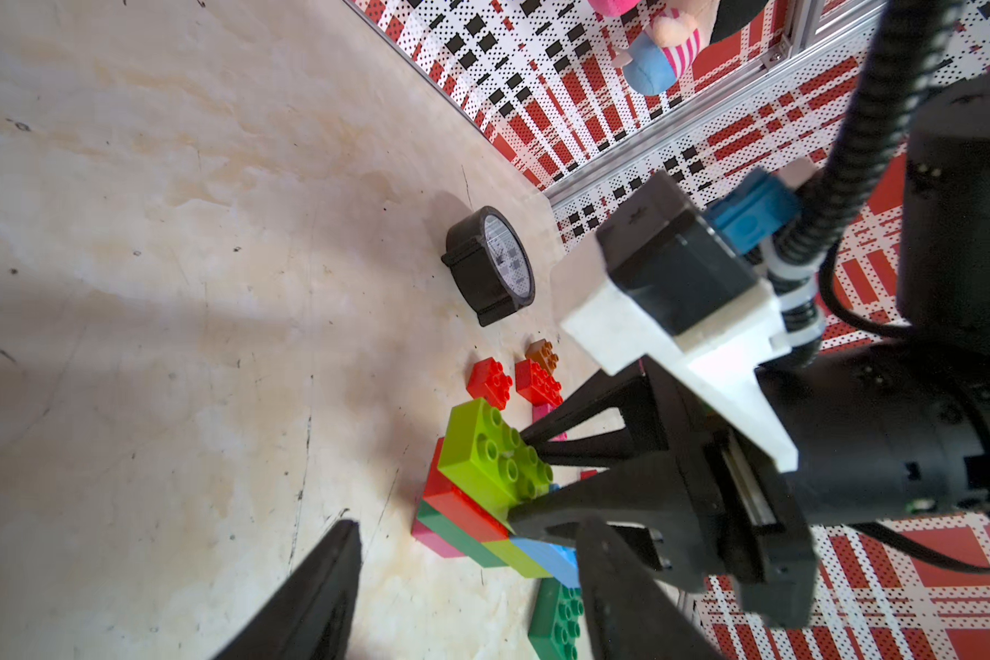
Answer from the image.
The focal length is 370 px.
The lateral move that lines the hand up with the lime brick at (490, 452) is 1.1 cm to the right.
The axial distance from the jaws to the small black clock at (490, 266) is 26.2 cm.
Along where the gripper points, the separation between its tips and the lime brick at (490, 452) is 6.6 cm.
To bring the tool in line with the small black clock at (490, 266), nudge it right.
